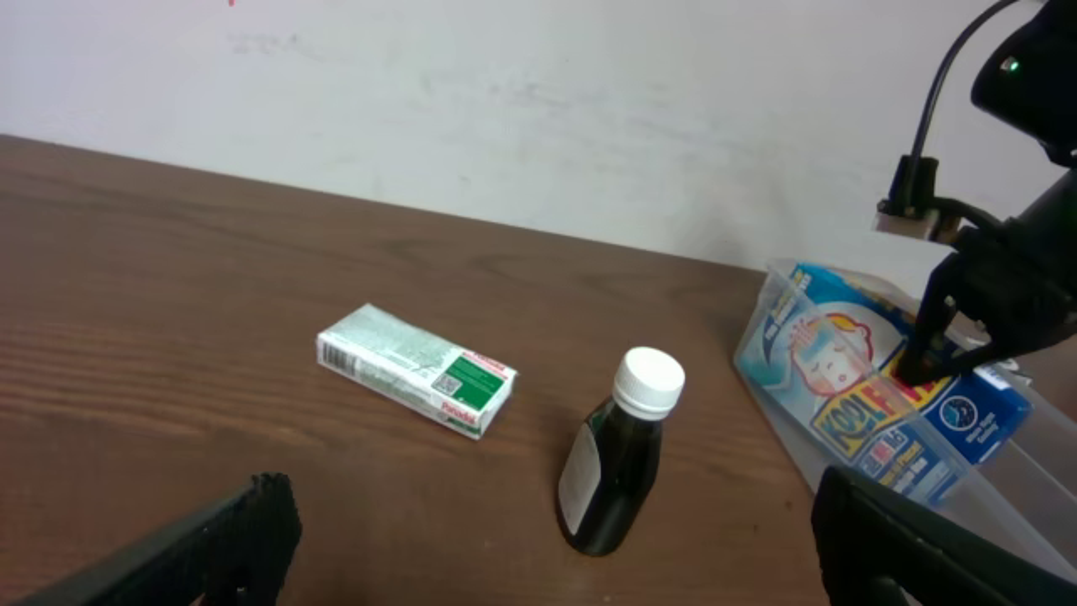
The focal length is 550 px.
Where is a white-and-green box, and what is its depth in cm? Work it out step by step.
Pixel: (446, 381)
Edge pixels: (332, 326), (499, 407)
Span in the image = √((499 - 332)² + (407 - 326)²) = 186 px
True span ≈ 12.2 cm
Depth = focal length × true span / span in the image = 550 × 12.2 / 186 = 36.1 cm
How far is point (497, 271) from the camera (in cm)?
52.9
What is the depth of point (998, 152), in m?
0.632
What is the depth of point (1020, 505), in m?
0.343
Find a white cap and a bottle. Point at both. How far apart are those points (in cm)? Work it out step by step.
White cap: pixel (648, 381), depth ≈ 24.3 cm
Bottle: pixel (611, 465), depth ≈ 26.1 cm
Offset in the image plane ≈ 4.5 cm
Depth offset = 26.1 - 24.3 = 1.8 cm
Distance = √(offset in the image plane² + depth offset²) = √(4.5² + 1.8²) = 4.8 cm
